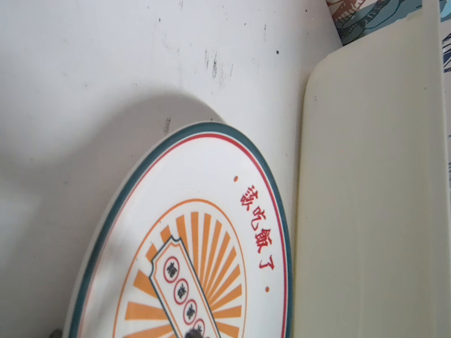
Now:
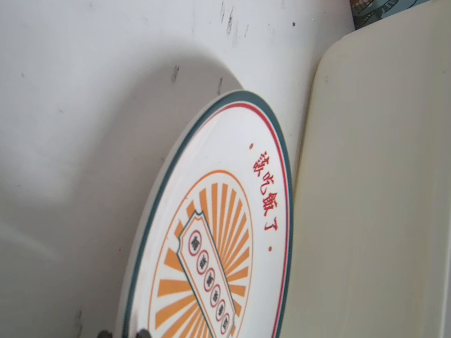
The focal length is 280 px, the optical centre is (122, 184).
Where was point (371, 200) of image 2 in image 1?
[371, 214]
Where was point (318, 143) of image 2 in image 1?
[314, 161]
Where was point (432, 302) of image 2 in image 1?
[441, 314]
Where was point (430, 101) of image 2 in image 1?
[415, 115]
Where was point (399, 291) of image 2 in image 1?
[407, 304]
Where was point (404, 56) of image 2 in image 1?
[385, 74]
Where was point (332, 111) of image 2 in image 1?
[323, 129]
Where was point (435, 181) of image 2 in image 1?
[429, 193]
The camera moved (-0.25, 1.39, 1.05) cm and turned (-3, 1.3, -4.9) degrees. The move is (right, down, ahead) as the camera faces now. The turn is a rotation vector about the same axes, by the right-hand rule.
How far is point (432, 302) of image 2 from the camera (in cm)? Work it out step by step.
In image 1: (441, 314)
Lens distortion: small, but non-square pixels can throw off triangulation
Depth by eye ≈ 15.9 cm
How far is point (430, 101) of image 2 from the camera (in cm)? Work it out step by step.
In image 1: (415, 115)
Lens distortion: small, but non-square pixels can throw off triangulation
Depth by eye ≈ 18.2 cm
